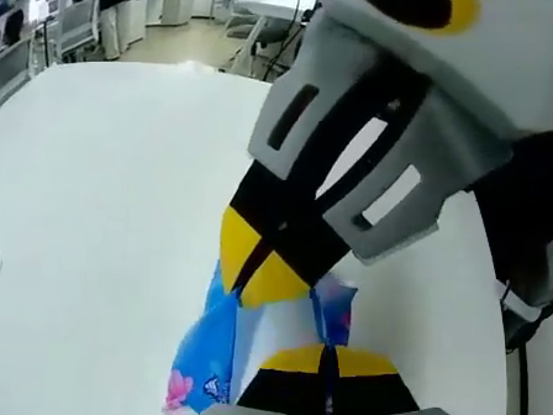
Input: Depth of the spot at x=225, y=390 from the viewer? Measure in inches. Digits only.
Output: 4.0
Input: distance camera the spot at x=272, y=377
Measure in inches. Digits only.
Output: 2.9
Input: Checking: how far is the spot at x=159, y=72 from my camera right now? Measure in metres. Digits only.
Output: 0.430
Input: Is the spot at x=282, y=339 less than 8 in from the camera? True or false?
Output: True.
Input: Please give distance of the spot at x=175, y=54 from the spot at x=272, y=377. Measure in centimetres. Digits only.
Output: 310.5
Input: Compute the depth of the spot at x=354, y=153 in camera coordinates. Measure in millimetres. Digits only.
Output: 337
